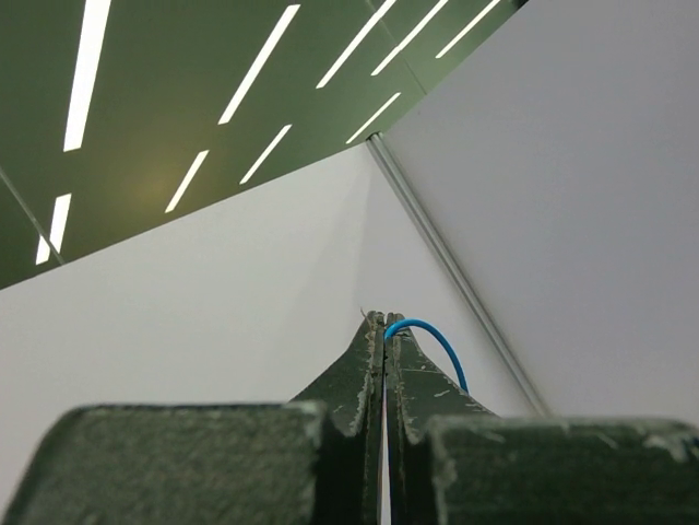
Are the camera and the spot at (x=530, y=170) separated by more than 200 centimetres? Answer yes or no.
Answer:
no
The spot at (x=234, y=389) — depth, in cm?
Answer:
74.0 centimetres
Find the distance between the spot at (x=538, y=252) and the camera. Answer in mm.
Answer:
927 millimetres
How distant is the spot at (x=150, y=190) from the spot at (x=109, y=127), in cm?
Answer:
56.5 centimetres
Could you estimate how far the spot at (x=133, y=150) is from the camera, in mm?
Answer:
2770 millimetres
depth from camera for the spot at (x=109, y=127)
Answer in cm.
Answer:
256.7 centimetres
